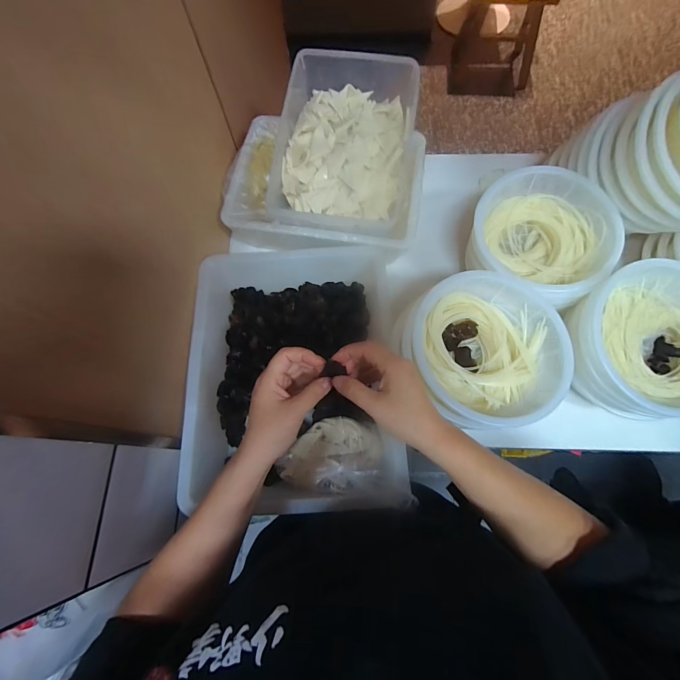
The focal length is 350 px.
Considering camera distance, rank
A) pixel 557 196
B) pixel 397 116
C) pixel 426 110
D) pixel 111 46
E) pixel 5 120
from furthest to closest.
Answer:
pixel 426 110 > pixel 397 116 > pixel 557 196 > pixel 111 46 > pixel 5 120

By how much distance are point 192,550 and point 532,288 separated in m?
0.460

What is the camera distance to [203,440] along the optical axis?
0.458 meters

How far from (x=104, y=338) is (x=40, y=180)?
143mm

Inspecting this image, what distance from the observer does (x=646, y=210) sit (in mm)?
444

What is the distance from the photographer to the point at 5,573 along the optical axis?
362mm

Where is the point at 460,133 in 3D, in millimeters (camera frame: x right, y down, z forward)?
(652, -1118, 1899)

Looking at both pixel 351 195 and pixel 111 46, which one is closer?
pixel 111 46

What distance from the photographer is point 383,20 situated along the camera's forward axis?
207.9 centimetres

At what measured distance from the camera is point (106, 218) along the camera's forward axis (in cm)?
33.0

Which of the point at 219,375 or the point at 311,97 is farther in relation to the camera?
the point at 311,97

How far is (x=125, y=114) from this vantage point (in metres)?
0.347

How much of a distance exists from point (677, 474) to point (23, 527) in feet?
5.562

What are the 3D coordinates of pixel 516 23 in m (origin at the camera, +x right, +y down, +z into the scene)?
(1.031, -1.849, 2.048)

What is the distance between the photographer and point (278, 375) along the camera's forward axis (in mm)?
345

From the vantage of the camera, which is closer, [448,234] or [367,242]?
[367,242]

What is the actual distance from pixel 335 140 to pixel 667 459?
1.479m

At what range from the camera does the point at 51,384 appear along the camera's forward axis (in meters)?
0.302

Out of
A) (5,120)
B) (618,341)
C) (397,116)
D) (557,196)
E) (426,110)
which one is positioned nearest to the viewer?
(5,120)

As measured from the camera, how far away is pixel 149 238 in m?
0.392

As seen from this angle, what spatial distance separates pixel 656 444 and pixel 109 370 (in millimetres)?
739

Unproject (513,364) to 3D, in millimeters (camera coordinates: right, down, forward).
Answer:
(214, 31, 432)

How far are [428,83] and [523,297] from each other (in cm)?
210.5
